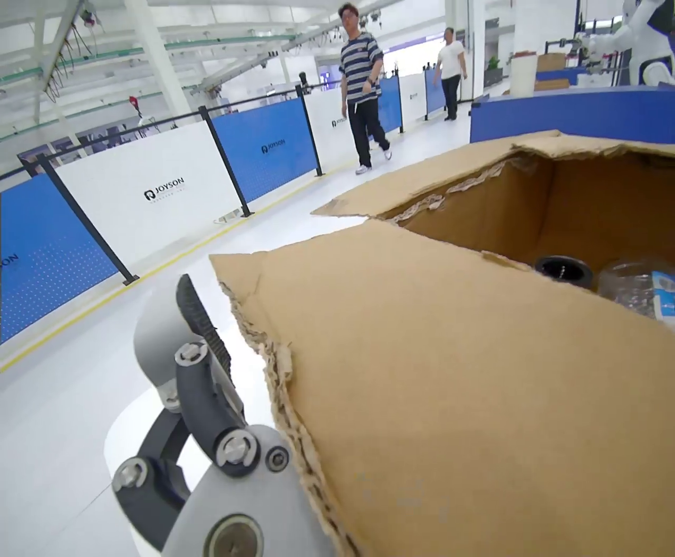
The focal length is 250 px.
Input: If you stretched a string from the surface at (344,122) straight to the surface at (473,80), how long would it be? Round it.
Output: It's about 5.6m.
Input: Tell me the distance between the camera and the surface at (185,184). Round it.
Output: I'd estimate 2.5m.
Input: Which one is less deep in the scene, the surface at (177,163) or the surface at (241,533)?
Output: The surface at (241,533).
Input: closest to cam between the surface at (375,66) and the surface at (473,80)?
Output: The nearer one is the surface at (375,66).
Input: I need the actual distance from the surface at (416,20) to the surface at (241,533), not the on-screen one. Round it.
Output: roughly 9.3m
